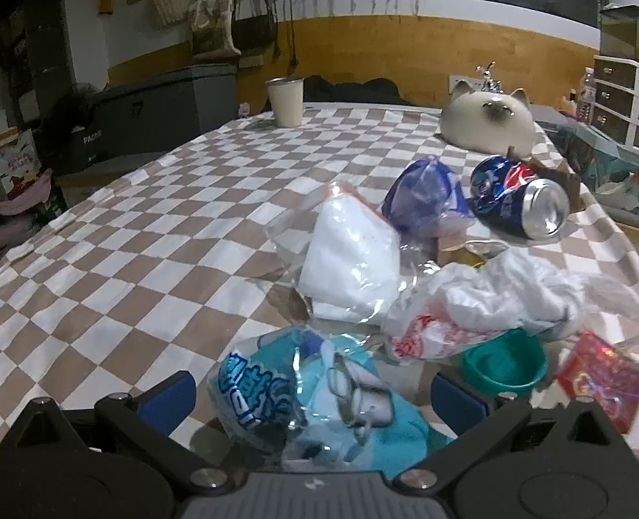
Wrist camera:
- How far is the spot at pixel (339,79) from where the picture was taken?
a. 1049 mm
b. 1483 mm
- b
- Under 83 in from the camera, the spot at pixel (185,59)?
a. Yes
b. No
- a
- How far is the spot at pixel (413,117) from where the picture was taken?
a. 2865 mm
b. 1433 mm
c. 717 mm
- c
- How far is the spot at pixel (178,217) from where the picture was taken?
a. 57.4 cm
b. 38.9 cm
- b
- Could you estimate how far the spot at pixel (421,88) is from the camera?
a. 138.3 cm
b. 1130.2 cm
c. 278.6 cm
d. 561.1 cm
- a
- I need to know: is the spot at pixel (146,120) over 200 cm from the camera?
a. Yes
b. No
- b
